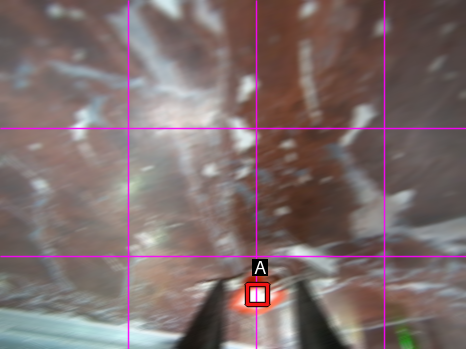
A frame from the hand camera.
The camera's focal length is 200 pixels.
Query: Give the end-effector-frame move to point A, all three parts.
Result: Right 0.1 centimeters, down 0.8 centimeters and forward 0.2 centimeters.
